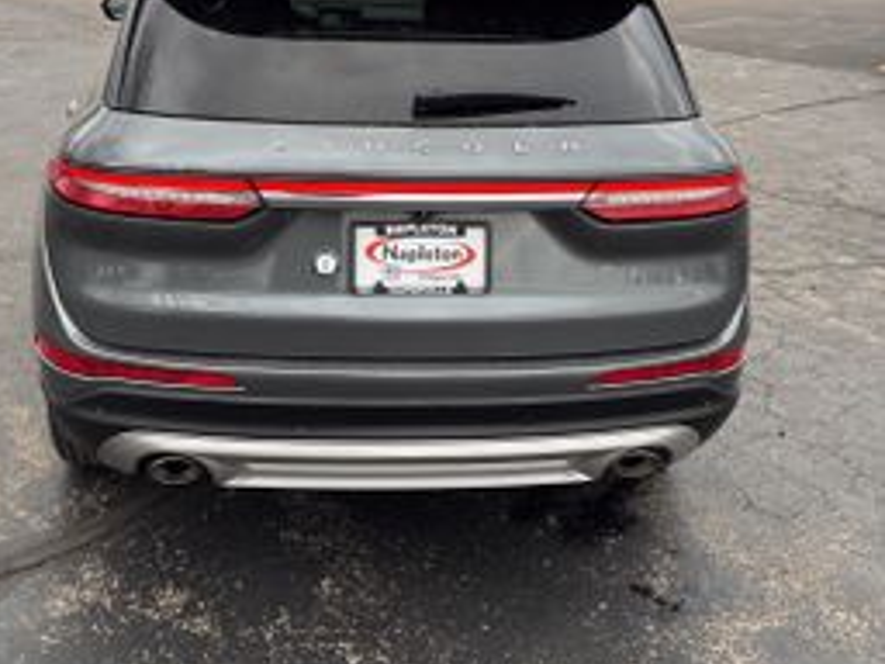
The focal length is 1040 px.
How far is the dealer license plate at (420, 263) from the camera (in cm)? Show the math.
Endpoints: (351, 258), (489, 258)
Real size ≈ 31.3 cm
Size in pixels = 489 − 351 = 138 px
Depth = focal length × real size / size in pixels = 1040 × 31.3 / 138 = 235.9 cm
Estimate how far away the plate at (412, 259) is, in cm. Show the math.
Endpoints: (351, 259), (489, 259)
Real size ≈ 31.3 cm
Size in pixels = 489 − 351 = 138 px
Depth = focal length × real size / size in pixels = 1040 × 31.3 / 138 = 235.9 cm
